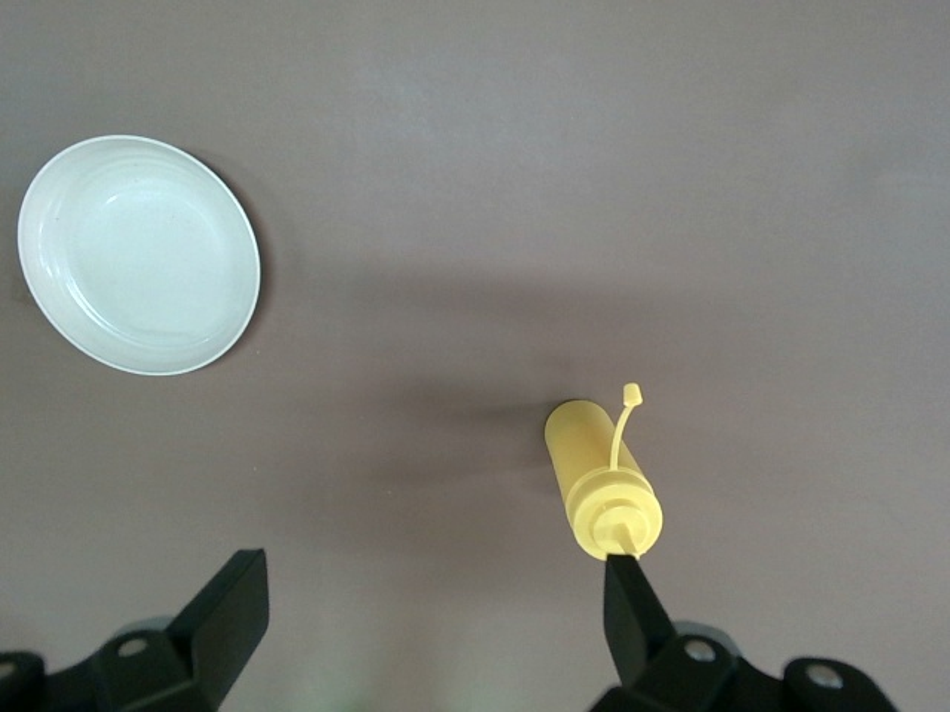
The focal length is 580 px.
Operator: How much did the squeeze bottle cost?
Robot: The photo doesn't show what the bottle cost, so I can't tell.
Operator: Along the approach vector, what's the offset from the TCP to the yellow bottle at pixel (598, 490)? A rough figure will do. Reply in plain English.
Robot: 0.21 m more.
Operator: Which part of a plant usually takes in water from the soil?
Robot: The roots
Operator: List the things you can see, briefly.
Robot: A plate, a squeeze bottle, two gripper fingers and a plain surface.
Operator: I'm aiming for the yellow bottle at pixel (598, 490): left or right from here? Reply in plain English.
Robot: Hmm, right.
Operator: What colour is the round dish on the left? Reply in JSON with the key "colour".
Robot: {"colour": "white"}
